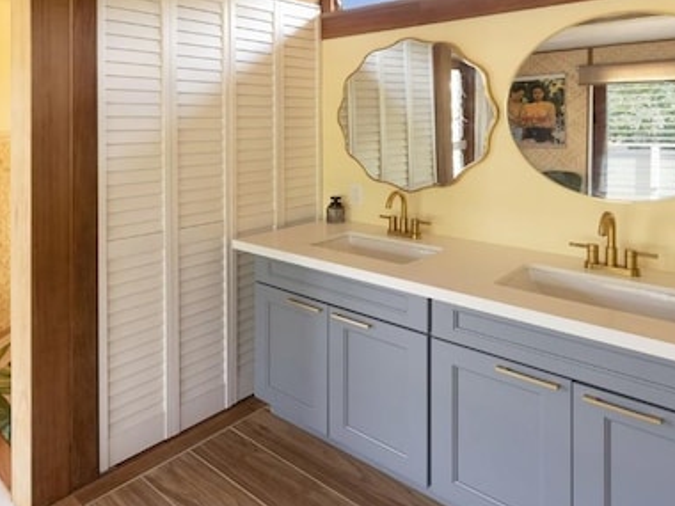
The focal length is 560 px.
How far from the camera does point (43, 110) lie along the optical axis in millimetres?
1760

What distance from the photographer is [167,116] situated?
7.14 ft

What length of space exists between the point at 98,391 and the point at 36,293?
1.57 feet

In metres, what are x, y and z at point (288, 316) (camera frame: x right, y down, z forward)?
(-0.22, 0.28, 2.43)

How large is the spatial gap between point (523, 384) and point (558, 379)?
108 millimetres

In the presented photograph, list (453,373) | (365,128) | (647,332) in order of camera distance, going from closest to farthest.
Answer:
1. (647,332)
2. (453,373)
3. (365,128)

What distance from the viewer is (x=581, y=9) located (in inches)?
83.7

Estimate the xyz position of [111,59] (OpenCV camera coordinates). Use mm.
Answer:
(-837, -716, 1950)

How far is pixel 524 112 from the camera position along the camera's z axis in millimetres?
2296

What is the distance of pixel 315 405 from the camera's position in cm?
239

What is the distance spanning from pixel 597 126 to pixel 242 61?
1462 mm

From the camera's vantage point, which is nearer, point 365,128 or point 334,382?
point 334,382

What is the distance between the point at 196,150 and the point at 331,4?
3.78 ft

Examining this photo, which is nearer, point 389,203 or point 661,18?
point 661,18

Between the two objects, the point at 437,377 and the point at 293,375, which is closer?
the point at 437,377

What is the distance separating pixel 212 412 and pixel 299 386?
479 mm

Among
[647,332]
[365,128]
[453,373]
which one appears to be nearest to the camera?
[647,332]

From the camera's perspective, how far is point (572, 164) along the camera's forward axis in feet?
7.23

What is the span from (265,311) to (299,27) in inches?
56.3

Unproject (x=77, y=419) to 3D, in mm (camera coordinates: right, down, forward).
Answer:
(-970, 620, 1990)

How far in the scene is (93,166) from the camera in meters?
1.94

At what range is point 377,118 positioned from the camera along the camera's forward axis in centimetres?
277

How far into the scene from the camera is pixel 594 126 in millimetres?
2139
